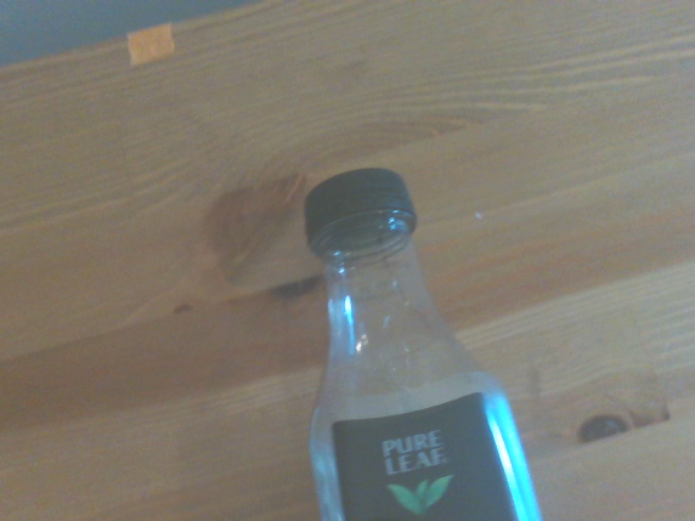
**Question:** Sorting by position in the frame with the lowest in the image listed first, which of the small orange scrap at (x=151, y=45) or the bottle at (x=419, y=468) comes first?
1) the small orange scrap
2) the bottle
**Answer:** 2) the bottle

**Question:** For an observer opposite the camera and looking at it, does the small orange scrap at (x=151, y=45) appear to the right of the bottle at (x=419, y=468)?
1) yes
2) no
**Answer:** 1) yes

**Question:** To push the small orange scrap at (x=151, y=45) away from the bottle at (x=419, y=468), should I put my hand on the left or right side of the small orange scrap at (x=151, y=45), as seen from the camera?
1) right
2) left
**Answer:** 1) right

